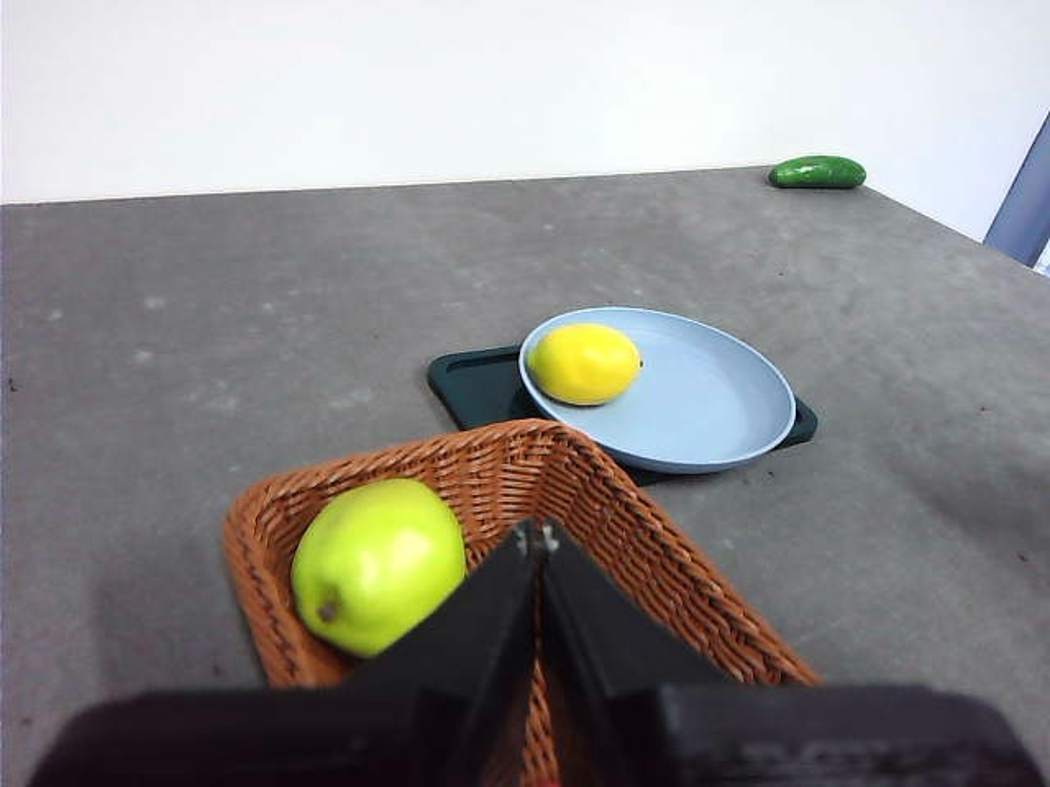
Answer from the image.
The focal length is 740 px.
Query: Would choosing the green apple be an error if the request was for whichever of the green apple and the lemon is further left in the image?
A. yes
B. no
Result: B.
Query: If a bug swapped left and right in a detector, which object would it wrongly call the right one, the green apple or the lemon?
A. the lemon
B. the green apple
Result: B.
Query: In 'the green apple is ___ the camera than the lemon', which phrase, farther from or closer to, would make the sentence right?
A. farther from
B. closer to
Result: B.
